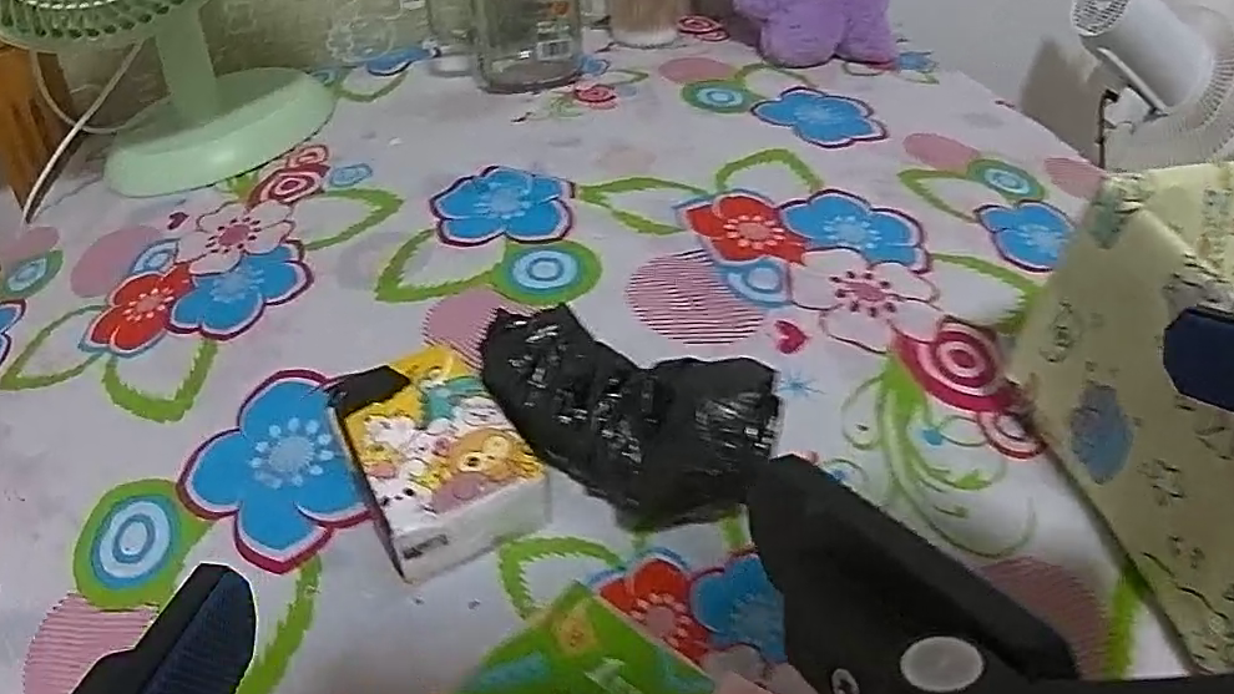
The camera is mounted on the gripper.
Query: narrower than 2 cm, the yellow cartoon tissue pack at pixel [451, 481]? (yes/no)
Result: No
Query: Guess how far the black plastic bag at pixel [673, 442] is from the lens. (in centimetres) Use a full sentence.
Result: The distance from the camera to the black plastic bag at pixel [673, 442] is 20.9 cm.
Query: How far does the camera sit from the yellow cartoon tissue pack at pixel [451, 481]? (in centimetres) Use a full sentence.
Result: In camera coordinates, the yellow cartoon tissue pack at pixel [451, 481] has a depth of 22.1 cm.
